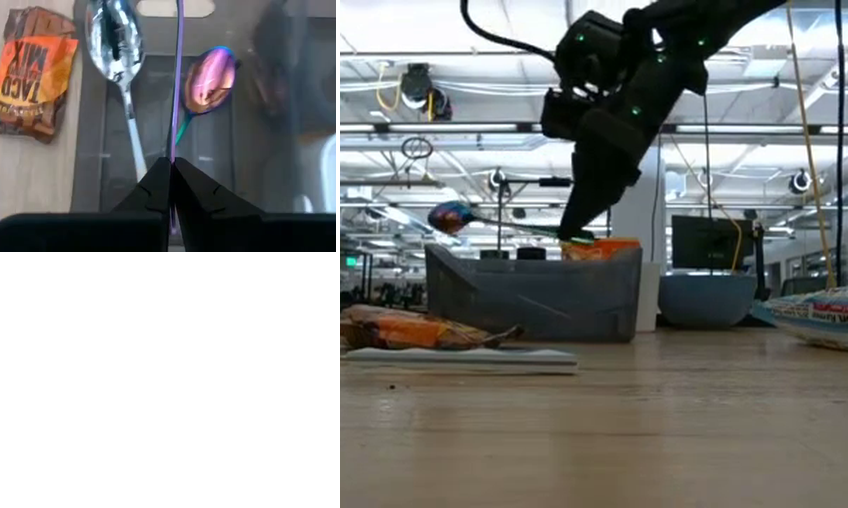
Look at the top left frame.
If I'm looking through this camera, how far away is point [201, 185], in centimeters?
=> The camera is 7.6 cm from point [201, 185].
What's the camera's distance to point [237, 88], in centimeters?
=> 22.7 cm or so.
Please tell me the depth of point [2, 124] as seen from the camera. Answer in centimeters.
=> Its depth is about 19.2 cm.
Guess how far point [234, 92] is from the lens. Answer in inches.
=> Its depth is about 8.9 in.
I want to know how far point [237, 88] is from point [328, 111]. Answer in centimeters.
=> Looks like 9.0 cm.
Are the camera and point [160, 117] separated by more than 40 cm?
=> no
